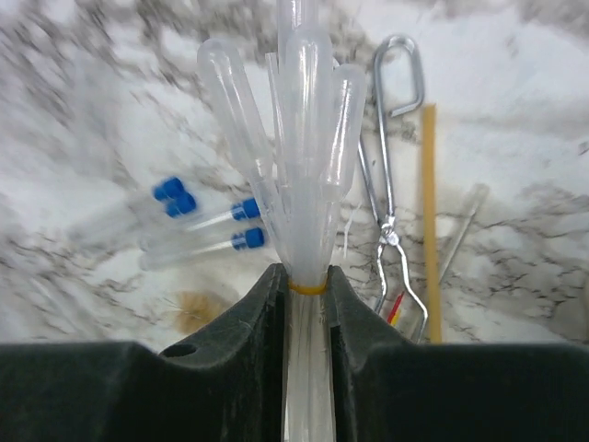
### Is it the case that point [421, 36] lies farther from the camera than point [285, 186]? Write 1 for yes and 0 for no.
1

### What is the depth value of point [282, 351]? Measure in cm.
11.5 centimetres

### Give the 3D distance separating point [398, 313] and point [31, 88]. Measure in cm.
29.0 centimetres

### Which one is closer to the lens, point [508, 55] or point [31, 88], in this image?
point [508, 55]

### Can you estimate how far point [421, 36] is from point [282, 351]? Measure in cm.
22.1 centimetres

### How far apart, point to point, are point [508, 55] and point [202, 132]? Measure in cm.
20.3 centimetres

### Give me the depth of point [398, 313]. Measure in cm.
25.7 centimetres

